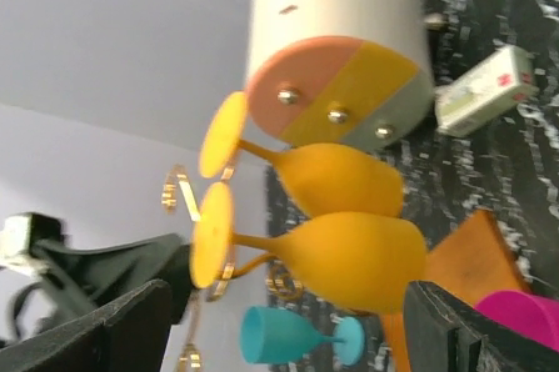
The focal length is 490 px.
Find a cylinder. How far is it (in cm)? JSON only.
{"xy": [339, 73], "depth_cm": 57.2}
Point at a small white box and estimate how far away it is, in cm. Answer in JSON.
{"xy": [500, 83], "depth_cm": 53.6}
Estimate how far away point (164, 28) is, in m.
0.824
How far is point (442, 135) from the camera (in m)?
0.659
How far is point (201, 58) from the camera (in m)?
0.887
